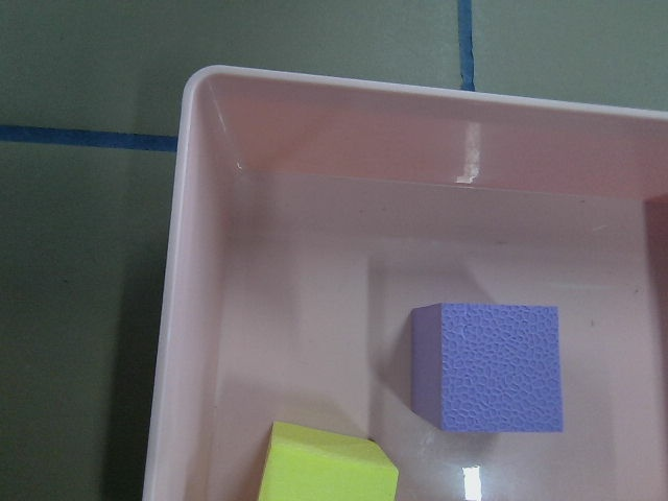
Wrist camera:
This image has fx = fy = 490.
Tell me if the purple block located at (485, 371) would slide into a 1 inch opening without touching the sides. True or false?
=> False
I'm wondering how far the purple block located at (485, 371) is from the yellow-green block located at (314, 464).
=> 3.7 inches
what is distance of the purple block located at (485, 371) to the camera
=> 9.4 inches
